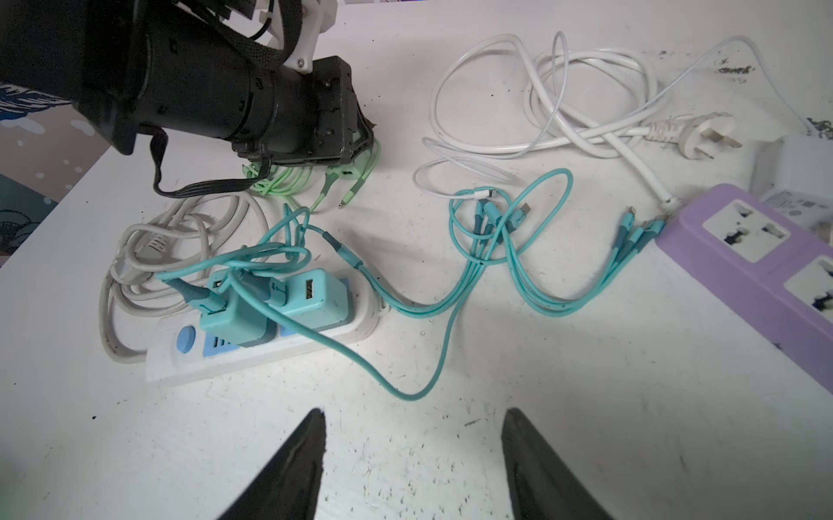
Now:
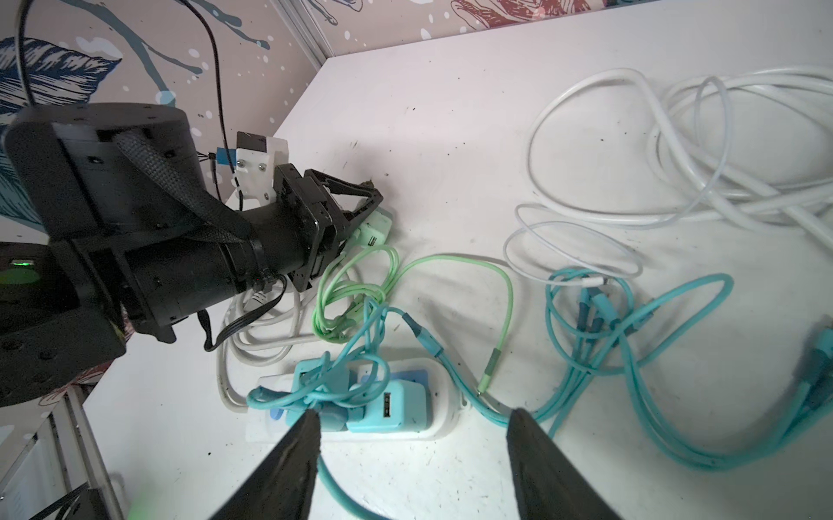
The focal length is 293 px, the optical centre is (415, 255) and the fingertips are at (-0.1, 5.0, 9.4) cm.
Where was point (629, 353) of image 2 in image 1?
[509, 243]
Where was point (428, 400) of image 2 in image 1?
[349, 296]
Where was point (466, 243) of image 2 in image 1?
[383, 180]
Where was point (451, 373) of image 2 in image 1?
[371, 281]
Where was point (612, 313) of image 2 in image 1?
[497, 214]
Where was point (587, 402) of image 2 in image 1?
[482, 288]
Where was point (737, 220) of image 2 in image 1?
[578, 143]
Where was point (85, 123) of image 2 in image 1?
out of view
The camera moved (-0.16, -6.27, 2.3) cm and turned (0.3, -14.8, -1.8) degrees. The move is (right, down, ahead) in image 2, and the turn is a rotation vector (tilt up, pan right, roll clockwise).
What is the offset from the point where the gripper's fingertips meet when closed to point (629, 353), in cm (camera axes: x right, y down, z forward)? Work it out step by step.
Same point in image 1: (509, 243)
Lens distortion: small
Corrected for the turn = (509, 243) rotated by (-0.3, 14.8, 1.8) degrees = (603, 248)
Shift in y = 248 - 353 = -105 px
Pixels from centre = 248 - 255 = -7 px
Depth = (focal length · move down - pixels from centre · move ahead) / shift = (293 · (-6.27) - (-7) · 2.3) / (-105) = (-1837.11 - (-16.1)) / (-105) = -1821.01 / (-105) = 17.3 cm
Right of the camera ≈ 12.7 cm
Down from the camera ≈ 5.4 cm
From the fingertips = (right, down, depth) - fingertips = (12.7, 5.4, 17.3) - (-0.1, 5.0, 9.4) = (12.8, 0.4, 7.9) cm
Between the fingers? no
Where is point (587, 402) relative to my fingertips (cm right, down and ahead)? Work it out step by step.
Same point in image 1: (482, 288)
Lens distortion: small
Corrected for the turn = (482, 288) rotated by (-0.3, 14.8, 1.8) degrees = (567, 297)
Shift in y = 297 - 402 = -105 px
Pixels from centre = 297 - 255 = 42 px
Depth = (focal length · move down - pixels from centre · move ahead) / shift = (293 · (-6.27) - 42 · 2.3) / (-105) = (-1837.11 - 96.6) / (-105) = -1933.71 / (-105) = 18.4 cm
Right of the camera ≈ 10.8 cm
Down from the camera ≈ 8.7 cm
From the fingertips = (right, down, depth) - fingertips = (10.8, 8.7, 18.4) - (-0.1, 5.0, 9.4) = (10.9, 3.7, 9.0) cm
Between the fingers? no
